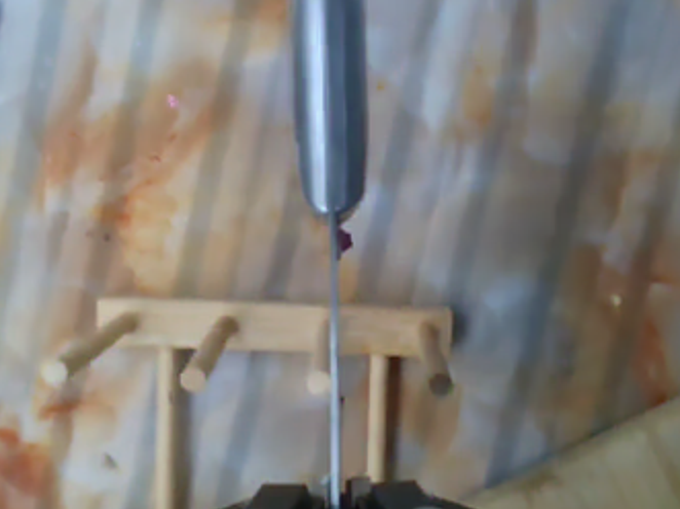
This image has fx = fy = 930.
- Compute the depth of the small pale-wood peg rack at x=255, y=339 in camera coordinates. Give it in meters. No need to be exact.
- 0.42 meters
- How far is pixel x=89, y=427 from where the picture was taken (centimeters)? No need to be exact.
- 43 centimeters
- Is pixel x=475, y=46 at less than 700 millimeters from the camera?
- yes
